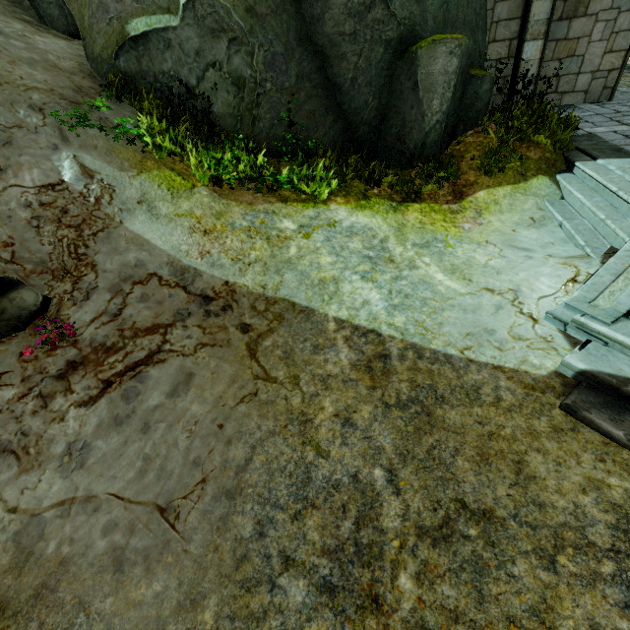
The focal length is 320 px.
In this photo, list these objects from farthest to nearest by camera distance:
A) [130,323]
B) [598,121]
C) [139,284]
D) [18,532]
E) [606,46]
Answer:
[606,46] → [598,121] → [139,284] → [130,323] → [18,532]

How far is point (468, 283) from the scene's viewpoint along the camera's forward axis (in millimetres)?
4770

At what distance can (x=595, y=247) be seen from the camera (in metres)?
4.54

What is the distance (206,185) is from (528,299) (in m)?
5.64

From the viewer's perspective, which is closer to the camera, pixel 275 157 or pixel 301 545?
pixel 301 545

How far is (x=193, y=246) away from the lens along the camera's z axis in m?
5.05

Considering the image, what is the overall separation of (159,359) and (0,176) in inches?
160

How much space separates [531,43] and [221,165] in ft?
28.8

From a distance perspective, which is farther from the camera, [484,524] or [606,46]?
[606,46]

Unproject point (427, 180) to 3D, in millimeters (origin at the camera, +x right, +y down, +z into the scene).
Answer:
(2408, -2871, 6730)

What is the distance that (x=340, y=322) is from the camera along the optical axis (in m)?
4.44

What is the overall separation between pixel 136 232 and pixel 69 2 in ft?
21.5

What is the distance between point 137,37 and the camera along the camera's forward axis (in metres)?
6.49

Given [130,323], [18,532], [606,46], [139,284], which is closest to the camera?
[18,532]

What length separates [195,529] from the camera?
3.06 m

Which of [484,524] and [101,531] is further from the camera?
[101,531]

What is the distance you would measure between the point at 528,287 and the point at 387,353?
7.43ft

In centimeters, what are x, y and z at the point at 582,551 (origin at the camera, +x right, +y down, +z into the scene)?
(209, 185, 247)

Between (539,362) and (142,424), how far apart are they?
15.2 feet

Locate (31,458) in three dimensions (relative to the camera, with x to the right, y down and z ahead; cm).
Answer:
(-300, 152, 334)

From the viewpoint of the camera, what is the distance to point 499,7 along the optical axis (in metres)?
8.28

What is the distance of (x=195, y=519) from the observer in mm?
3105

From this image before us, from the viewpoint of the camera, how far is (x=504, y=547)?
2.60m
